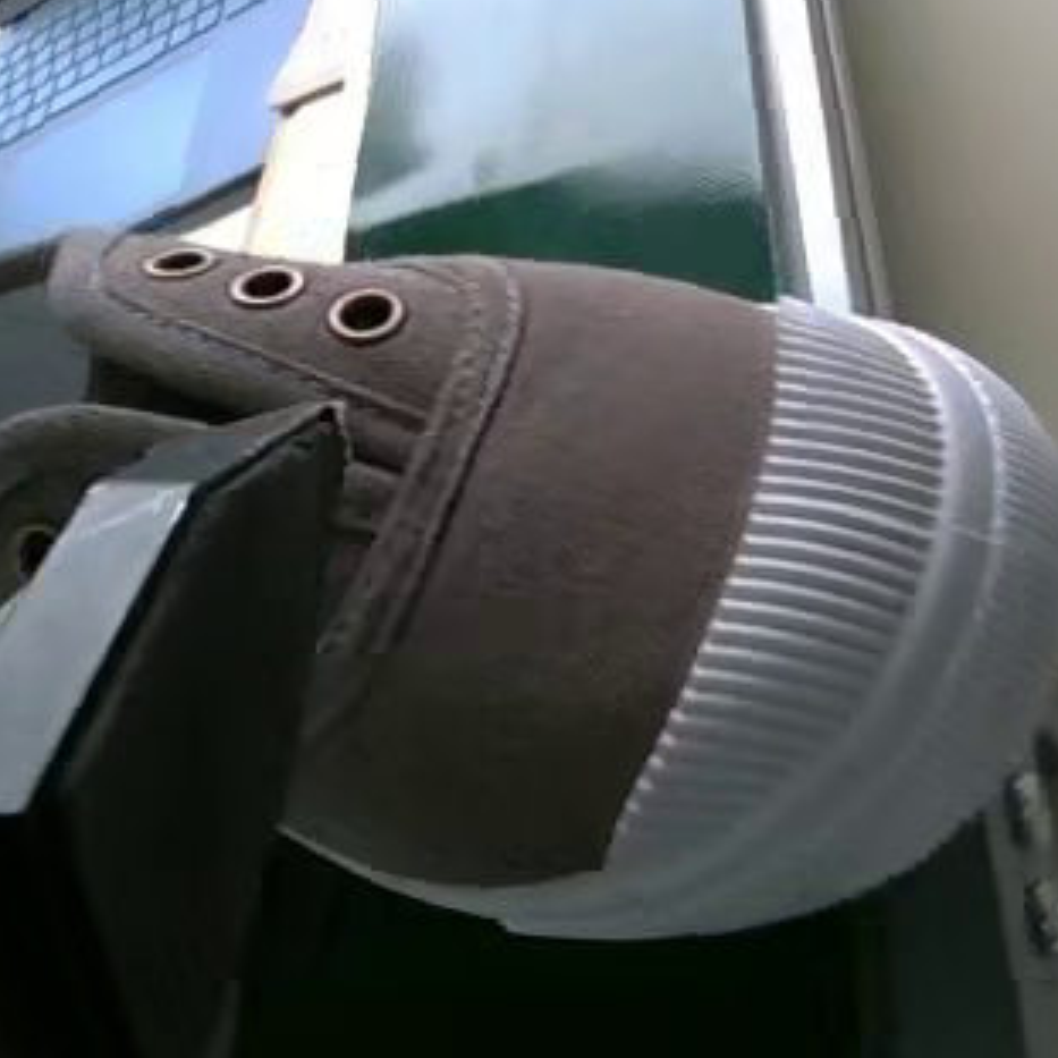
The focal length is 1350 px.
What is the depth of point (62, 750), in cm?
6.3
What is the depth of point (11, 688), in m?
0.07
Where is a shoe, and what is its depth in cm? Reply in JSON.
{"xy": [702, 583], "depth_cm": 11.5}
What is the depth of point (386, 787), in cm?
11.8
